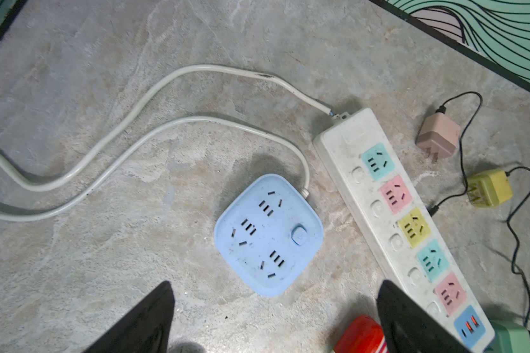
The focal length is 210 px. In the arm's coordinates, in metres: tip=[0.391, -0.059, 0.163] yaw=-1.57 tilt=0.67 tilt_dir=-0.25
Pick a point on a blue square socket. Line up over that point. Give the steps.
Blue square socket: pixel (267, 234)
Where the gripper would land: (252, 243)
Gap right in the picture ≈ 0.015 m
Gap up in the picture ≈ 0.007 m
Picture right, in the arm's axes = (cos(yaw), sin(yaw)) = (cos(-1.57), sin(-1.57)) = (0.001, -1.000)
Picture up, in the arm's axes = (-sin(yaw), cos(yaw)) = (1.000, 0.001)
Move = gap right × picture right + gap up × picture up = 0.015 × (0.001, -1.000) + 0.007 × (1.000, 0.001) = (0.007, -0.015) m
Goal = tip + move = (0.391, -0.059) + (0.007, -0.015) = (0.398, -0.074) m
Distance to move = √(0.007² + (-0.015)²) = 0.017 m
Already lined up (within 0.02 m)? 0.017 < 0.02, so yes
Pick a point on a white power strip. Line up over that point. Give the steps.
White power strip: pixel (400, 223)
Where the gripper would land: (252, 243)
Gap right in the picture ≈ 0.174 m
Gap up in the picture ≈ 0.014 m
Picture right, in the arm's axes = (cos(yaw), sin(yaw)) = (cos(-1.57), sin(-1.57)) = (0.001, -1.000)
Picture up, in the arm's axes = (-sin(yaw), cos(yaw)) = (1.000, 0.001)
Move = gap right × picture right + gap up × picture up = 0.174 × (0.001, -1.000) + 0.014 × (1.000, 0.001) = (0.014, -0.174) m
Goal = tip + move = (0.391, -0.059) + (0.014, -0.174) = (0.405, -0.233) m
Distance to move = √(0.014² + (-0.174)²) = 0.175 m
Already lined up (within 0.02 m)? 0.175 ≥ 0.02, so no
